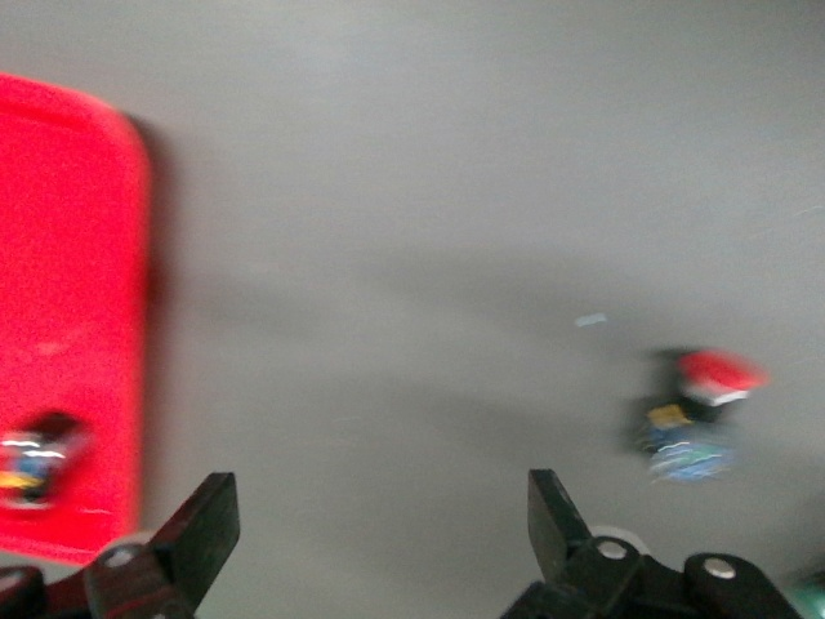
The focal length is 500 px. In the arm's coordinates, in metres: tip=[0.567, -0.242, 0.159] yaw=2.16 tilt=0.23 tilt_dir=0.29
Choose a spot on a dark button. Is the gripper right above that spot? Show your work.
Dark button: pixel (31, 459)
Where the gripper would land: (417, 332)
Error right in the picture ≈ -0.269 m
Error up in the picture ≈ -0.086 m
Picture right, in the arm's axes = (cos(yaw), sin(yaw)) = (cos(2.16), sin(2.16)) = (-0.556, 0.831)
Picture up, in the arm's axes = (-sin(yaw), cos(yaw)) = (-0.831, -0.556)
Move = error right * picture right + error up * picture up = -0.269 * (-0.556, 0.831) + (-0.086) * (-0.831, -0.556) = (0.221, -0.176) m
Goal = tip + move = (0.567, -0.242) + (0.221, -0.176) = (0.788, -0.418) m
Distance to move = sqrt(0.221^2 + (-0.176)^2) = 0.283 m
Lined up (within 0.02 m)? 0.283 >= 0.02, so no
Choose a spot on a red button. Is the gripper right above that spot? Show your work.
Red button: pixel (708, 388)
Where the gripper would land: (417, 332)
Error right in the picture ≈ 0.179 m
Error up in the picture ≈ -0.029 m
Picture right, in the arm's axes = (cos(yaw), sin(yaw)) = (cos(2.16), sin(2.16)) = (-0.556, 0.831)
Picture up, in the arm's axes = (-sin(yaw), cos(yaw)) = (-0.831, -0.556)
Move = error right * picture right + error up * picture up = 0.179 * (-0.556, 0.831) + (-0.029) * (-0.831, -0.556) = (-0.075, 0.165) m
Goal = tip + move = (0.567, -0.242) + (-0.075, 0.165) = (0.492, -0.077) m
Distance to move = sqrt((-0.075)^2 + 0.165^2) = 0.181 m
Lined up (within 0.02 m)? 0.181 >= 0.02, so no
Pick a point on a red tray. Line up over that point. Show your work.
Red tray: pixel (65, 258)
Where the gripper would land: (417, 332)
Error right in the picture ≈ -0.228 m
Error up in the picture ≈ 0.051 m
Picture right, in the arm's axes = (cos(yaw), sin(yaw)) = (cos(2.16), sin(2.16)) = (-0.556, 0.831)
Picture up, in the arm's axes = (-sin(yaw), cos(yaw)) = (-0.831, -0.556)
Move = error right * picture right + error up * picture up = -0.228 * (-0.556, 0.831) + 0.051 * (-0.831, -0.556) = (0.084, -0.218) m
Goal = tip + move = (0.567, -0.242) + (0.084, -0.218) = (0.651, -0.460) m
Distance to move = sqrt(0.084^2 + (-0.218)^2) = 0.234 m
Already lined up (within 0.02 m)? 0.234 >= 0.02, so no
